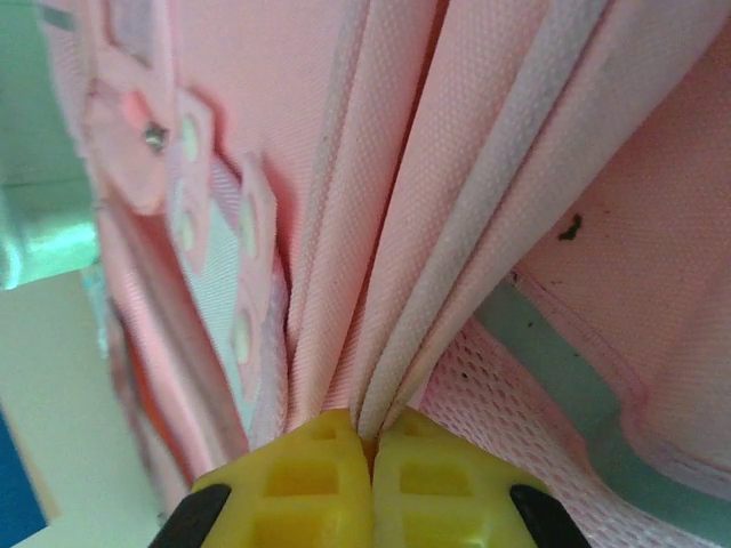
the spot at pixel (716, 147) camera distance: 6.5 centimetres
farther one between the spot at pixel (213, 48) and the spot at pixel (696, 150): The spot at pixel (213, 48)
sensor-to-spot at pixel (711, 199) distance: 6.8 centimetres
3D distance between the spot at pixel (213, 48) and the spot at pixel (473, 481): 14.2 centimetres
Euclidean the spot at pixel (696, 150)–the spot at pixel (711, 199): 0.8 centimetres
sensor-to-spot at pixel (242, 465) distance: 6.9 centimetres
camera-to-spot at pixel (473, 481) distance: 6.5 centimetres
